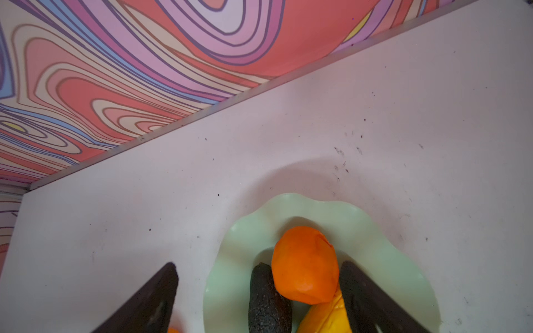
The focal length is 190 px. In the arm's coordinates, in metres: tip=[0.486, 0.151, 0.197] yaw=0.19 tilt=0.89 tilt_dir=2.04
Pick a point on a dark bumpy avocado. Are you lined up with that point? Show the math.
Dark bumpy avocado: pixel (269, 308)
Spot straight below the gripper: (290, 257)
Gap right in the picture ≈ -0.030 m
Gap up in the picture ≈ -0.050 m
Picture right, in the arm's axes = (cos(yaw), sin(yaw)) = (cos(0.19), sin(0.19)) = (0.982, 0.189)
Picture up, in the arm's axes = (-sin(yaw), cos(yaw)) = (-0.189, 0.982)
Move = gap right · picture right + gap up · picture up = -0.030 · (0.982, 0.189) + (-0.050) · (-0.189, 0.982) = (-0.020, -0.055) m
New position = tip + move = (0.486, 0.151) + (-0.020, -0.055) = (0.466, 0.096) m
Distance to move = √((-0.020)² + (-0.055)²) = 0.059 m
Lined up (within 0.02 m)? 0.059 ≥ 0.02, so no
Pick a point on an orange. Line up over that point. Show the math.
Orange: pixel (304, 258)
Spot straight below the gripper: (290, 257)
Gap right in the picture ≈ 0.015 m
Gap up in the picture ≈ -0.002 m
Picture right, in the arm's axes = (cos(yaw), sin(yaw)) = (cos(0.19), sin(0.19)) = (0.982, 0.189)
Picture up, in the arm's axes = (-sin(yaw), cos(yaw)) = (-0.189, 0.982)
Move = gap right · picture right + gap up · picture up = 0.015 · (0.982, 0.189) + (-0.002) · (-0.189, 0.982) = (0.015, 0.001) m
New position = tip + move = (0.486, 0.151) + (0.015, 0.001) = (0.501, 0.152) m
Distance to move = √(0.015² + 0.001²) = 0.015 m
Lined up before the move (within 0.02 m)? 0.015 < 0.02, so yes
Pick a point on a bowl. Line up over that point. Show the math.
Bowl: pixel (361, 244)
Spot straight below the gripper: (290, 257)
Gap right in the picture ≈ 0.074 m
Gap up in the picture ≈ 0.010 m
Picture right, in the arm's axes = (cos(yaw), sin(yaw)) = (cos(0.19), sin(0.19)) = (0.982, 0.189)
Picture up, in the arm's axes = (-sin(yaw), cos(yaw)) = (-0.189, 0.982)
Move = gap right · picture right + gap up · picture up = 0.074 · (0.982, 0.189) + 0.010 · (-0.189, 0.982) = (0.071, 0.024) m
New position = tip + move = (0.486, 0.151) + (0.071, 0.024) = (0.557, 0.175) m
Distance to move = √(0.071² + 0.024²) = 0.075 m
Lined up before the move (within 0.02 m)? 0.075 ≥ 0.02, so no
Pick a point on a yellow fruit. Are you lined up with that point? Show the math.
Yellow fruit: pixel (326, 317)
Spot straight below the gripper: (290, 257)
Gap right in the picture ≈ 0.029 m
Gap up in the picture ≈ -0.055 m
Picture right, in the arm's axes = (cos(yaw), sin(yaw)) = (cos(0.19), sin(0.19)) = (0.982, 0.189)
Picture up, in the arm's axes = (-sin(yaw), cos(yaw)) = (-0.189, 0.982)
Move = gap right · picture right + gap up · picture up = 0.029 · (0.982, 0.189) + (-0.055) · (-0.189, 0.982) = (0.039, -0.049) m
New position = tip + move = (0.486, 0.151) + (0.039, -0.049) = (0.525, 0.102) m
Distance to move = √(0.039² + (-0.049)²) = 0.063 m
Lined up (within 0.02 m)? 0.063 ≥ 0.02, so no
